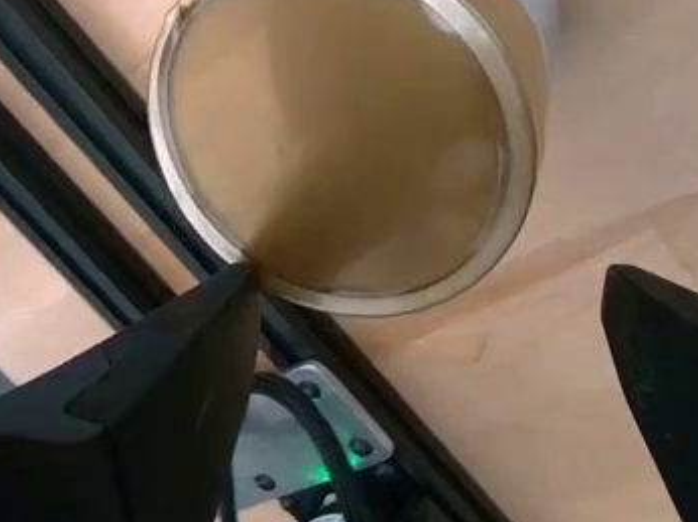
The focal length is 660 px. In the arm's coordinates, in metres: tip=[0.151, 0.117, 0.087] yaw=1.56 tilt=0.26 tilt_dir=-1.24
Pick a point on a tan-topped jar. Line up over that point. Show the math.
Tan-topped jar: pixel (345, 123)
Going straight down, the gripper lands at: (487, 114)
Offset right in the picture ≈ -0.012 m
Offset up in the picture ≈ 0.033 m
Picture right, in the arm's axes = (cos(yaw), sin(yaw)) = (cos(1.56), sin(1.56)) = (0.011, 1.000)
Picture up, in the arm's axes = (-sin(yaw), cos(yaw)) = (-1.000, 0.011)
Move = offset right × picture right + offset up × picture up = -0.012 × (0.011, 1.000) + 0.033 × (-1.000, 0.011) = (-0.033, -0.012) m
Target = tip + move = (0.151, 0.117) + (-0.033, -0.012) = (0.118, 0.105) m
Distance to move = √((-0.033)² + (-0.012)²) = 0.035 m
Lined up to begin with (within 0.02 m)? 0.035 ≥ 0.02, so no
